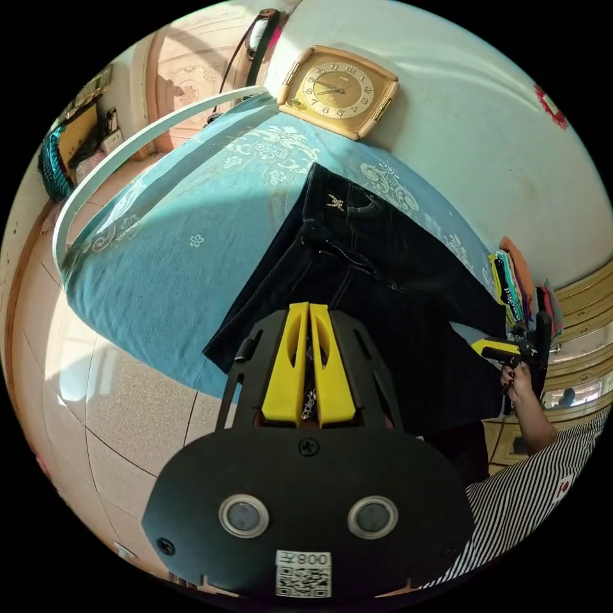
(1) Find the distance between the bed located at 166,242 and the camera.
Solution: 9.6 inches
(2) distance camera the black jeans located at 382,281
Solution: 13.4 inches
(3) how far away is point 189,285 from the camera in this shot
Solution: 9.7 inches
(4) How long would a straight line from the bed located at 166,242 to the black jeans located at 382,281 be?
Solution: 16.3 inches
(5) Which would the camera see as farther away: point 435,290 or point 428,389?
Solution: point 435,290
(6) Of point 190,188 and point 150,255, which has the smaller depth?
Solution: point 150,255
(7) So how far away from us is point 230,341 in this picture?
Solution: 9.6 inches
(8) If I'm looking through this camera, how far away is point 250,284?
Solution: 10.7 inches
